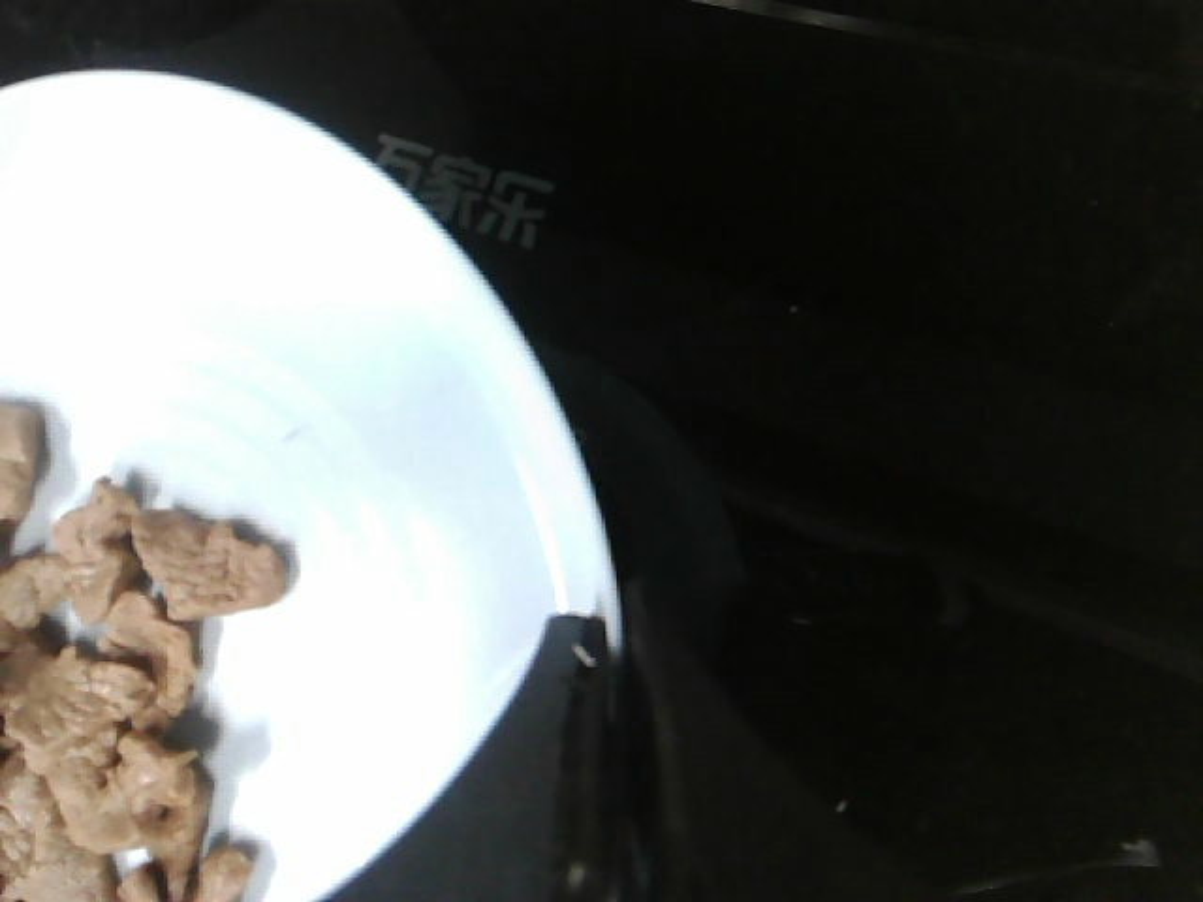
Q1. length the meat at column 207, row 572 please
A1. 2.2 cm

Q2. For a 3 cm opening, is the meat at column 207, row 572 narrow enough?
A2. yes

Q3. need distance the plate at column 249, row 333 to the meat at column 207, row 572
A3. 3.8 cm

Q4. How far does the camera sit from the plate?
A4. 14.3 cm

Q5. Camera-to-meat at column 207, row 572 range?
A5. 14.6 cm

